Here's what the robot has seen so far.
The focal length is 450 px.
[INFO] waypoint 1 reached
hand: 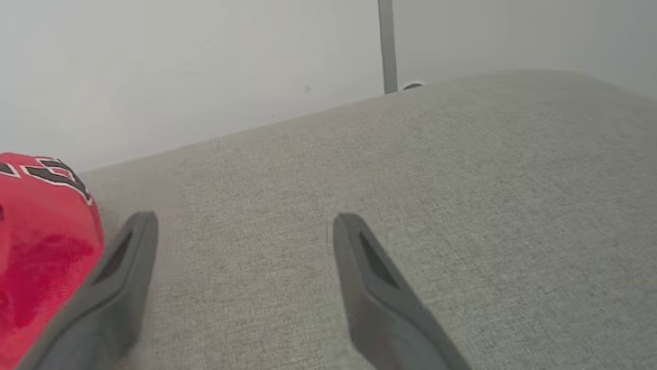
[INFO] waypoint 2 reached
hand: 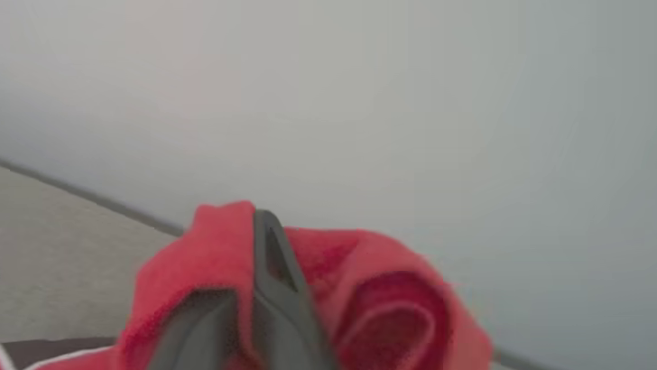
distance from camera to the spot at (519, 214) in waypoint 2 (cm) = 32.2
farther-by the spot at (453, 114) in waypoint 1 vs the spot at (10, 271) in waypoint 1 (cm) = 19.4
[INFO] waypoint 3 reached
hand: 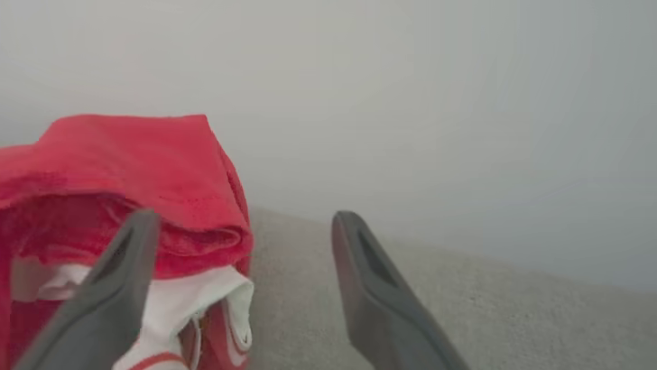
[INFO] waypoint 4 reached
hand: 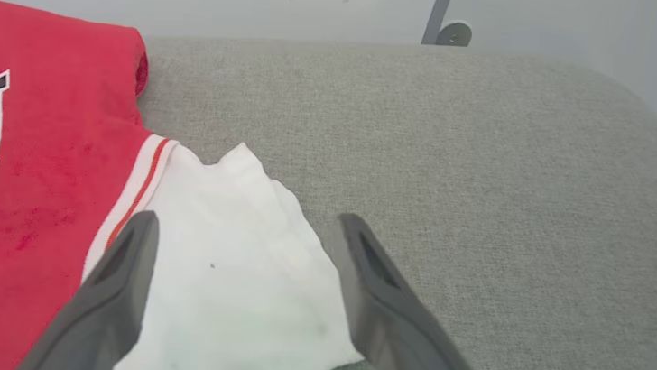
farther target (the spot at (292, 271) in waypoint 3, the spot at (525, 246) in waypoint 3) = spot at (525, 246) in waypoint 3
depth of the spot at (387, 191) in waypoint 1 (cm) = 28.8
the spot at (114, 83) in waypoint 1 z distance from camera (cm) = 48.6
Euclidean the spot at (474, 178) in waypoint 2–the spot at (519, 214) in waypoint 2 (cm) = 3.7
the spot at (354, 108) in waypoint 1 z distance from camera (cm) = 40.1
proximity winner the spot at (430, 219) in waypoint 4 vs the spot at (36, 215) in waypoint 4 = spot at (36, 215) in waypoint 4
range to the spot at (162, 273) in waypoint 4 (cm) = 20.6
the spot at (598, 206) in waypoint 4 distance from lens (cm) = 28.9
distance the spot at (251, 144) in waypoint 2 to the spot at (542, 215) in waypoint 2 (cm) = 20.2
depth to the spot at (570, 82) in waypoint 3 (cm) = 34.1
